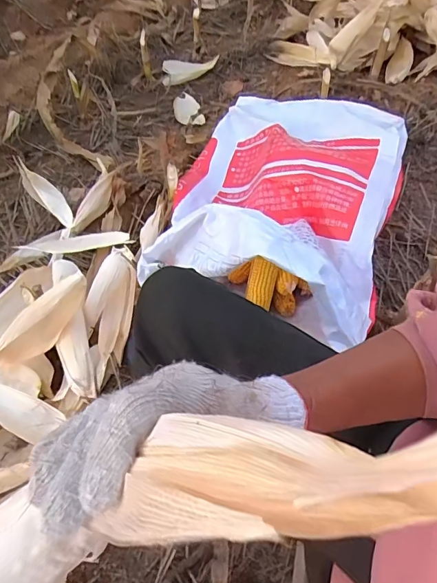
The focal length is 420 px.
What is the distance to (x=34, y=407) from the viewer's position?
0.785 meters

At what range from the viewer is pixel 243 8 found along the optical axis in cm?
191.6

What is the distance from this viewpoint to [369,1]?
145.9 cm

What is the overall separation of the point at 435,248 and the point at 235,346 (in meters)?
0.773

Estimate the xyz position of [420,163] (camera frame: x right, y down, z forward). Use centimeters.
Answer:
(58.5, -37.1, 122.9)

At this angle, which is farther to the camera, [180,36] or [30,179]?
[180,36]

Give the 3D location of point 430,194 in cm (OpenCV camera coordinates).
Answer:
(56.2, -25.8, 112.4)

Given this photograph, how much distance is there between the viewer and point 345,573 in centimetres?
29.2

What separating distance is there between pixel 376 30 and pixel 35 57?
1277mm

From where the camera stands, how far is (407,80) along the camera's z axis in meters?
1.447

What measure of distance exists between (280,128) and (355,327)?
58.2 centimetres

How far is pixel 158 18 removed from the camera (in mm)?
1828

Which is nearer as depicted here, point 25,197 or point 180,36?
point 25,197

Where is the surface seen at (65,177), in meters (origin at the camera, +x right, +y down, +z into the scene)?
(-0.494, -0.371, 1.362)

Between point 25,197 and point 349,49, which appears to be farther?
point 349,49

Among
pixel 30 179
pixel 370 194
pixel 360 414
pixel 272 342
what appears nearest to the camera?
pixel 360 414

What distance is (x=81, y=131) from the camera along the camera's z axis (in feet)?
4.860

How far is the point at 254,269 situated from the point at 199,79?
110.7cm

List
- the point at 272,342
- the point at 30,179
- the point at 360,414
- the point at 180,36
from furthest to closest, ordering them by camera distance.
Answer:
1. the point at 180,36
2. the point at 30,179
3. the point at 272,342
4. the point at 360,414

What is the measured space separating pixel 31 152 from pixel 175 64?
2.161 feet

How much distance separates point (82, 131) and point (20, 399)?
3.392 ft

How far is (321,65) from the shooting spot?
1521 mm

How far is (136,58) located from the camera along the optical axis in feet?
5.528
